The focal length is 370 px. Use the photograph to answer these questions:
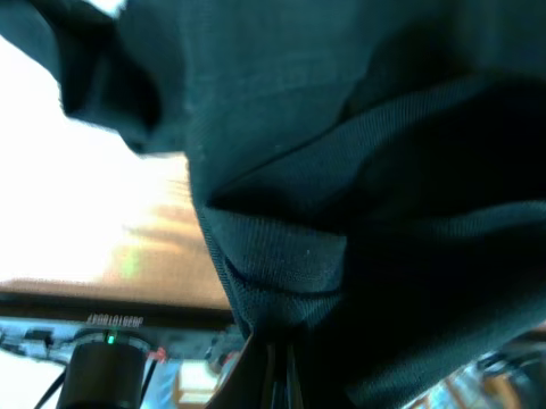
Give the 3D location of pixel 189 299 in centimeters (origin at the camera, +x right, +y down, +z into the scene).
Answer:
(-7.7, 8.7, 34.2)

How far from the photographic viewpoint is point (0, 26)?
0.477ft

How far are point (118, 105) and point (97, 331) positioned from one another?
234 mm

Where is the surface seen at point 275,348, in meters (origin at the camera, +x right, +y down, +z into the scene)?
(0.001, 0.030, 0.076)

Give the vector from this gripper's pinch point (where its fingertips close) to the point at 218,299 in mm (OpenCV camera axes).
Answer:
(-52, 55, 251)

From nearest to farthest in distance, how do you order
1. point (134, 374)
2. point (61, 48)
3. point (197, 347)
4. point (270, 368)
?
point (270, 368), point (61, 48), point (134, 374), point (197, 347)

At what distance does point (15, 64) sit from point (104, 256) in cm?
15.4

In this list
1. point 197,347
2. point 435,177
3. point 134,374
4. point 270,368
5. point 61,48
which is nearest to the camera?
point 270,368

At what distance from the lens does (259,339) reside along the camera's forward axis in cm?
7.9

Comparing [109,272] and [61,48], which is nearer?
[61,48]

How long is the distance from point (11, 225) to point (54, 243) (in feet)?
0.096

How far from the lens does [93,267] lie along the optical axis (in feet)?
0.986

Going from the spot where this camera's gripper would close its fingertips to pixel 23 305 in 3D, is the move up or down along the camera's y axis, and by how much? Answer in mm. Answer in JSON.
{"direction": "down", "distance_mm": 51}

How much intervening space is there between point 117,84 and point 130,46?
0.71 inches

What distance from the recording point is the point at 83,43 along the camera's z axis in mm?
157

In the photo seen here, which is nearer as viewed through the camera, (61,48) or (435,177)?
(61,48)

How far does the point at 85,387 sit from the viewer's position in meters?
0.298

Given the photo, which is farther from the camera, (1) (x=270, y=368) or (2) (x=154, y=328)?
(2) (x=154, y=328)

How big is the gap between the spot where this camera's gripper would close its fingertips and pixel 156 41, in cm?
13.8

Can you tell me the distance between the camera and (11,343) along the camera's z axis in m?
0.325

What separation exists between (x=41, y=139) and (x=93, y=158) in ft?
0.094

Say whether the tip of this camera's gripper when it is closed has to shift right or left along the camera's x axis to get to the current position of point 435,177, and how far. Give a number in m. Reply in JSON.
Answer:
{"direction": "right", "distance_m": 0.088}

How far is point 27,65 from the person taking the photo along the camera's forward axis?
0.183 m

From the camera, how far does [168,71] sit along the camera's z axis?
171 mm

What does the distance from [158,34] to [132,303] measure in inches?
10.00

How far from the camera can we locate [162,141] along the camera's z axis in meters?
0.193

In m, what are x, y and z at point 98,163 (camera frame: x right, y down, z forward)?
(-0.106, -0.025, 0.227)
